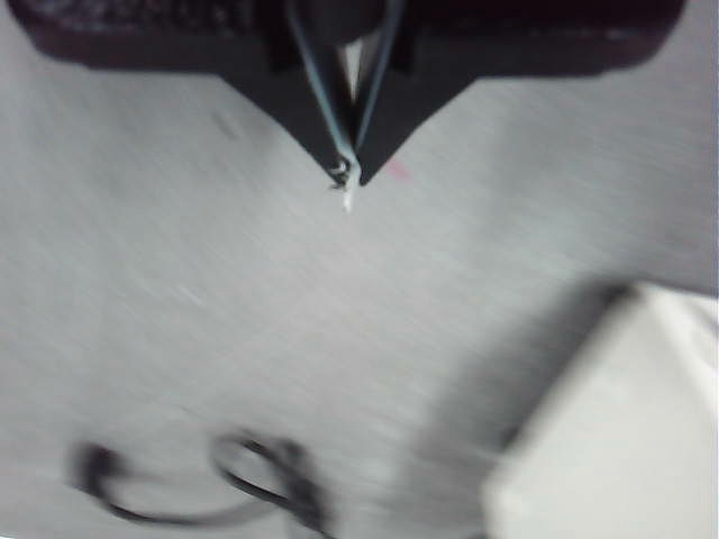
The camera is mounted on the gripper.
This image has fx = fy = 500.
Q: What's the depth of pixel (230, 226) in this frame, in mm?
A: Measured from the camera, pixel (230, 226) is 288 millimetres away.
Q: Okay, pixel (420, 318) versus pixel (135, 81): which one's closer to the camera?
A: Weighing pixel (420, 318) against pixel (135, 81) for camera distance, the nearer is pixel (135, 81).
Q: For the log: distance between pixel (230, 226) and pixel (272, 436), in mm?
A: Pixel (230, 226) and pixel (272, 436) sit about 205 millimetres from each other.
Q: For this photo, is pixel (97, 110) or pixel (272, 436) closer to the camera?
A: Between pixel (97, 110) and pixel (272, 436), the one that comes first in depth is pixel (97, 110).
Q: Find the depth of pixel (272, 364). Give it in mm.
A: From where the picture was taken, pixel (272, 364) is about 360 millimetres away.
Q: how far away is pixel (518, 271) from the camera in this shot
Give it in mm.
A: Along the camera's viewing axis, pixel (518, 271) is 291 millimetres out.
